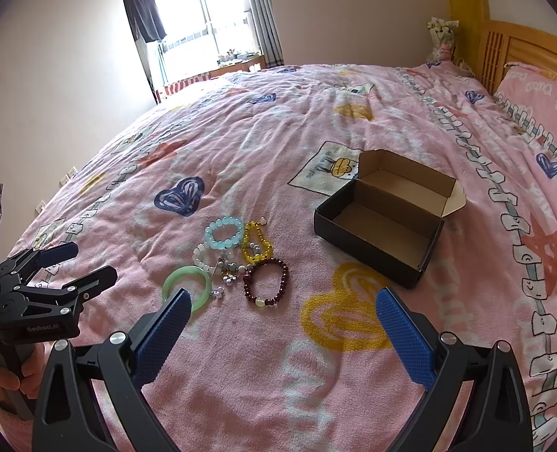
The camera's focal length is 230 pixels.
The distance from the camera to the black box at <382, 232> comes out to 30.0 cm.
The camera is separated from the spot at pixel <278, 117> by 61.4 cm.
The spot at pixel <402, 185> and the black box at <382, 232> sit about 10.1 cm from each other.
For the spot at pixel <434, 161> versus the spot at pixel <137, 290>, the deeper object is the spot at pixel <434, 161>.
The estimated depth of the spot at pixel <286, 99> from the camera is 73.5 cm.
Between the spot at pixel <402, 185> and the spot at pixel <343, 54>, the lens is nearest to the spot at pixel <402, 185>.
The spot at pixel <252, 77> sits 109.6 cm from the camera.
